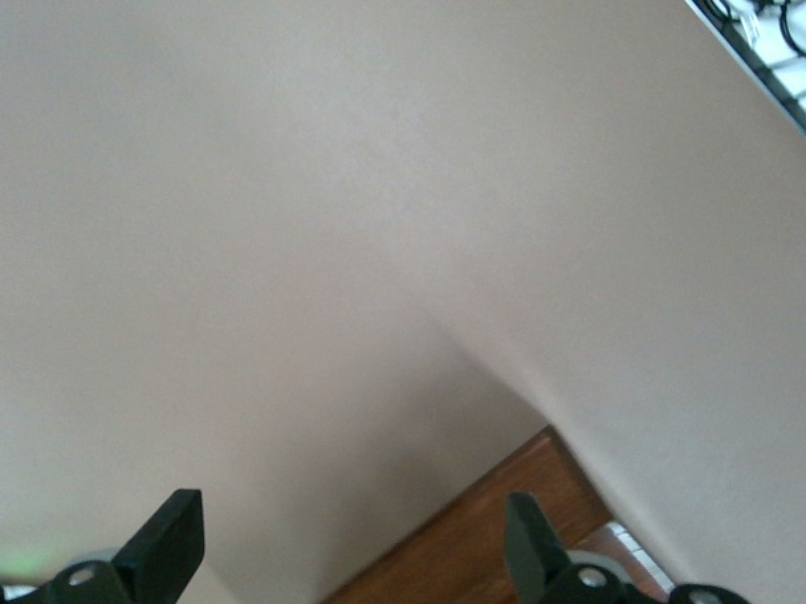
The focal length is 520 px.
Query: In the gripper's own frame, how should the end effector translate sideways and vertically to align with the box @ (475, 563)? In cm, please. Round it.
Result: right 8 centimetres; down 15 centimetres
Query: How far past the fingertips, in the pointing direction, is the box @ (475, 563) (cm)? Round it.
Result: ~23 centimetres
